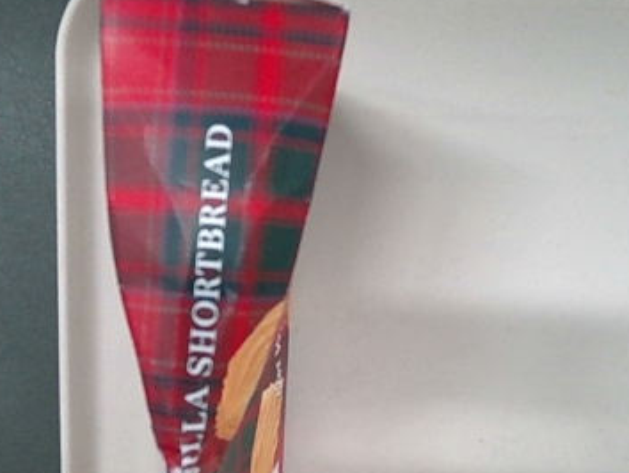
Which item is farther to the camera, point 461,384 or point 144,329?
point 461,384

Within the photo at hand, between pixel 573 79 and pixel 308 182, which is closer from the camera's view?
pixel 308 182

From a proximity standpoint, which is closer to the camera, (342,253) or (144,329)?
(144,329)

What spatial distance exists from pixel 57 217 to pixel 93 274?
21 millimetres

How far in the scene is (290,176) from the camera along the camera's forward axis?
0.365 ft

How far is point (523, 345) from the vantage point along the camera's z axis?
0.761ft

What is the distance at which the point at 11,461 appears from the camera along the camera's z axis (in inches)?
8.62

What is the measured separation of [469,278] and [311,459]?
79mm

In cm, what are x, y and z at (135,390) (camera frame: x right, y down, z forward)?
(-5.9, 5.1, 22.0)

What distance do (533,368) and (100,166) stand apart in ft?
0.513

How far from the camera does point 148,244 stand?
10.9cm

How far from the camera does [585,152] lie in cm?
23.2

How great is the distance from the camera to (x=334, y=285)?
22.5cm

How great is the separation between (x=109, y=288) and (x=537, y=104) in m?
0.149

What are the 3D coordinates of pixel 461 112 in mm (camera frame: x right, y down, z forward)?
(46, -39, 228)

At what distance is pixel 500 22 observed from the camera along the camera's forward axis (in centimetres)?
22.8

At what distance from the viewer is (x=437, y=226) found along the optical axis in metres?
0.228

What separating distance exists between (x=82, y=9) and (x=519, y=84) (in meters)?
0.138

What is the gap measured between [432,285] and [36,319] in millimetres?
131

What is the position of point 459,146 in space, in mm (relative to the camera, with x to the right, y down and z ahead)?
(46, -28, 228)

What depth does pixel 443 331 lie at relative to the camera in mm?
229
